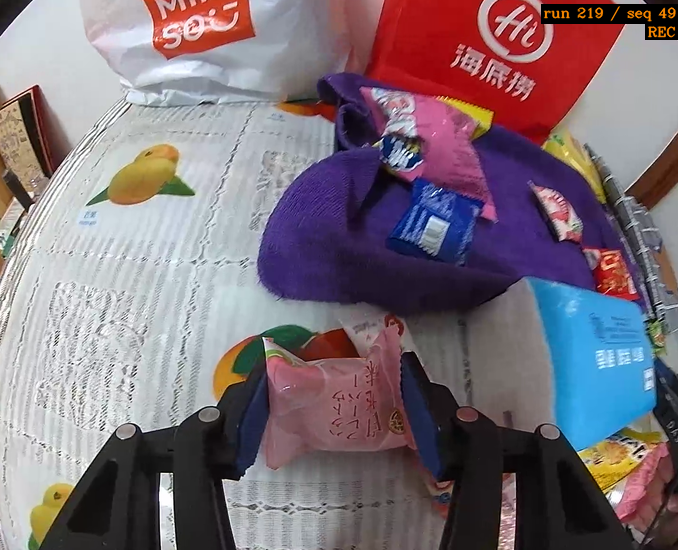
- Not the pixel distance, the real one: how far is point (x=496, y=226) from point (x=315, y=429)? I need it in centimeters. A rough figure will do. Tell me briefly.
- The distance of point (x=496, y=226) from point (x=315, y=429) is about 20 cm.
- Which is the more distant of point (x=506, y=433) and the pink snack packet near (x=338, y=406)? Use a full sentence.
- Comparing the pink snack packet near (x=338, y=406) and point (x=506, y=433), the more distant object is the pink snack packet near (x=338, y=406).
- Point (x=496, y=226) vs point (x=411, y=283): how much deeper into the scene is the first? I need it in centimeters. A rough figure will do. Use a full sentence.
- How much farther point (x=496, y=226) is than point (x=411, y=283) from the camera: 8 cm.
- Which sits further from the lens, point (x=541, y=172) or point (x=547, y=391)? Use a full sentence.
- Measured from the camera, the farther of point (x=547, y=391) and point (x=541, y=172) is point (x=541, y=172).
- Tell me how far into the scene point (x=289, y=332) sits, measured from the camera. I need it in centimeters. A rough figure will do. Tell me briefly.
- Looking through the camera, point (x=289, y=332) is about 14 cm away.
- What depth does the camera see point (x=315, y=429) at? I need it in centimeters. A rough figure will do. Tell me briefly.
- In camera coordinates, point (x=315, y=429) has a depth of 10 cm.
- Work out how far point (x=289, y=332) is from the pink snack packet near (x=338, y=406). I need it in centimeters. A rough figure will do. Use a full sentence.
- The vector from point (x=289, y=332) to the pink snack packet near (x=338, y=406) has a length of 5 cm.
